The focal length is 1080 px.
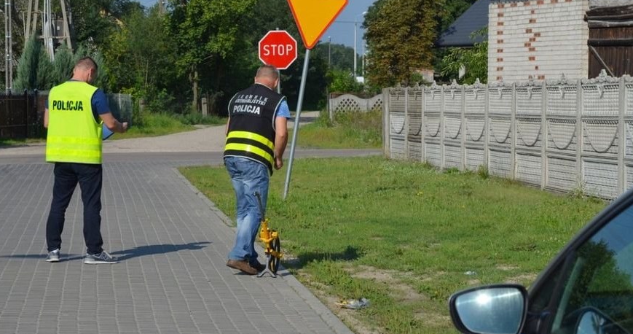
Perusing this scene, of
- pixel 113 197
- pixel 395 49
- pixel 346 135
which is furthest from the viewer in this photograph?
pixel 395 49

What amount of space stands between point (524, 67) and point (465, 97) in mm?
4331

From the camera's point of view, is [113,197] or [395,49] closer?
[113,197]

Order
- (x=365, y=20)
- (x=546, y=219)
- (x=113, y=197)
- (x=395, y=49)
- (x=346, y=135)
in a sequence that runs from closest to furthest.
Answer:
(x=546, y=219)
(x=113, y=197)
(x=346, y=135)
(x=395, y=49)
(x=365, y=20)

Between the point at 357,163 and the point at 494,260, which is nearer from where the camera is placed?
the point at 494,260

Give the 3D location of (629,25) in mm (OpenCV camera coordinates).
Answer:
(6135, -2775, 21045)

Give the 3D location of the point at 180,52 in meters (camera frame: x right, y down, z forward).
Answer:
(-8.26, -6.95, 65.22)

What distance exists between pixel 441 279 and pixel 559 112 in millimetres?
7572

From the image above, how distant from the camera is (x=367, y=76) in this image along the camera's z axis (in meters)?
51.7

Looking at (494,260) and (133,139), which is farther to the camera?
(133,139)

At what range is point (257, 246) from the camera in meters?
11.3

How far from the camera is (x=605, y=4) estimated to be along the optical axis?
21.7 metres

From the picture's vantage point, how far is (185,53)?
213 ft

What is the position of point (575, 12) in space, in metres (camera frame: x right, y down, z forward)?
(5.32, -3.17, 22.11)

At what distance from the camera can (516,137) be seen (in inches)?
688

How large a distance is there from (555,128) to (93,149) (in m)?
8.46

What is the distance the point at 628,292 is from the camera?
283 centimetres

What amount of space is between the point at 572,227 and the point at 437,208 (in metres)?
2.49

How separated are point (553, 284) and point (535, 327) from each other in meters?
0.15

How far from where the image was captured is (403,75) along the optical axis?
4780cm

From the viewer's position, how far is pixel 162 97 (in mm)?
57808

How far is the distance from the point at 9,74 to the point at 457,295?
44668 mm

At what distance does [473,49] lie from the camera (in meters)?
34.6
